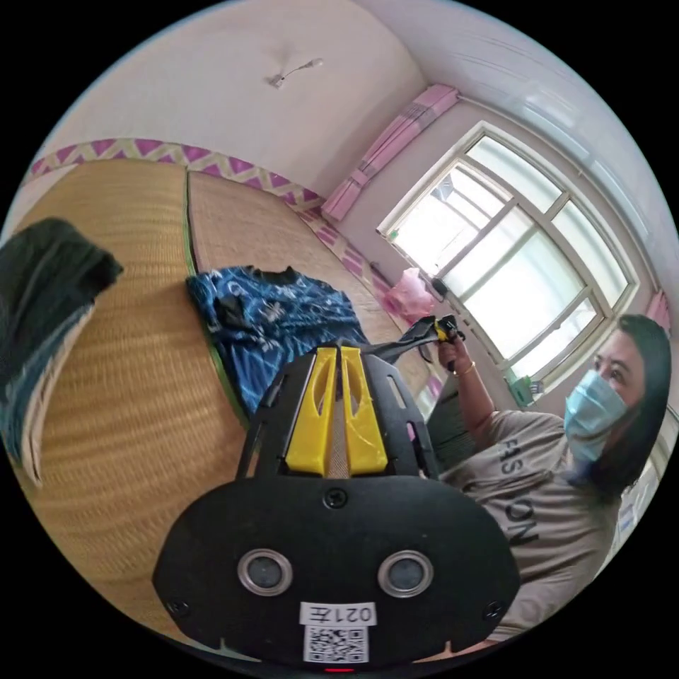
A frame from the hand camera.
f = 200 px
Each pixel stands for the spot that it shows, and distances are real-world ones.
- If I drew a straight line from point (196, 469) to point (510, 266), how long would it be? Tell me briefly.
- Around 2136 mm, point to point.
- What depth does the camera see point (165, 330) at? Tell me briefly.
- Around 298 mm.
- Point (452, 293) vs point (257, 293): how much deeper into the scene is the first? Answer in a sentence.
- The gap is 994 mm.
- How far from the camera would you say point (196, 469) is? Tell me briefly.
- Close to 215 mm.
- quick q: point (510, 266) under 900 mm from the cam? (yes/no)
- no
